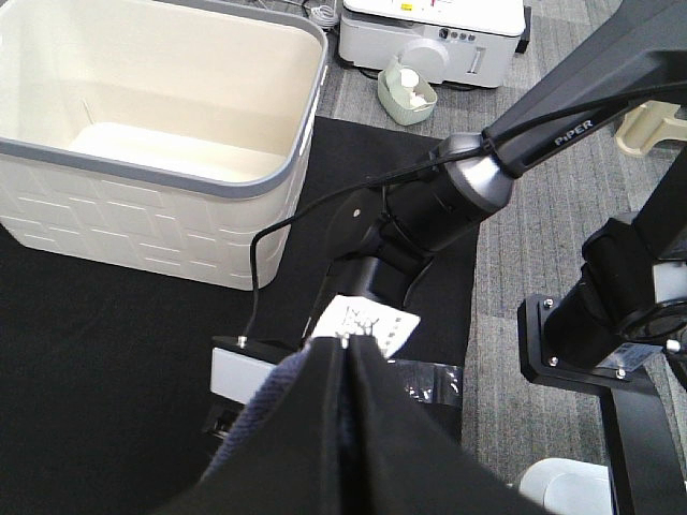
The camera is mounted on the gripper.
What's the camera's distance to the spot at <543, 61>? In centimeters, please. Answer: Somewhere near 211.5 centimetres.
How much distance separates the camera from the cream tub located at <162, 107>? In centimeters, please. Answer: Roughly 69.8 centimetres.
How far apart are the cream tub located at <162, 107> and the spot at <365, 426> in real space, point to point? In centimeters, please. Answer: Estimated: 68.9 centimetres.
